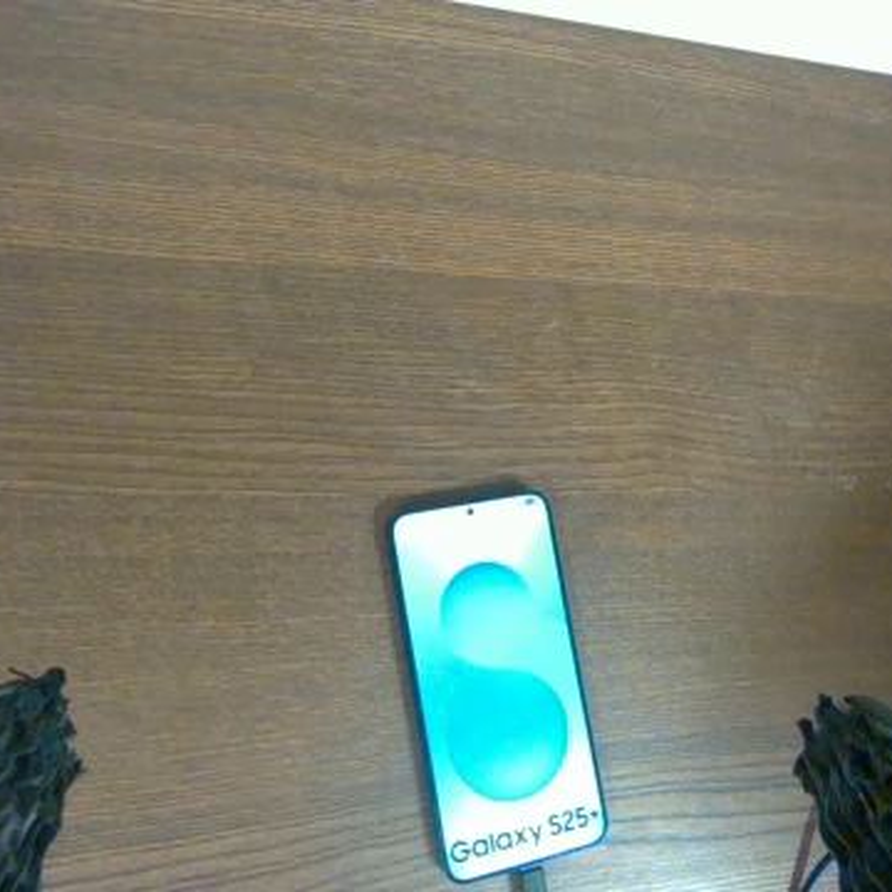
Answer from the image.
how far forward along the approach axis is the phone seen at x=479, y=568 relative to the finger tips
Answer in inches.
approximately 8.9 inches
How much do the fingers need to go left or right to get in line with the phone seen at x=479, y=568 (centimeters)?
right: 1.1 centimeters
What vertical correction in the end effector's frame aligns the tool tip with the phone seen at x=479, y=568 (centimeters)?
down: 13.3 centimeters
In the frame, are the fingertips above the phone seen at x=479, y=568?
no
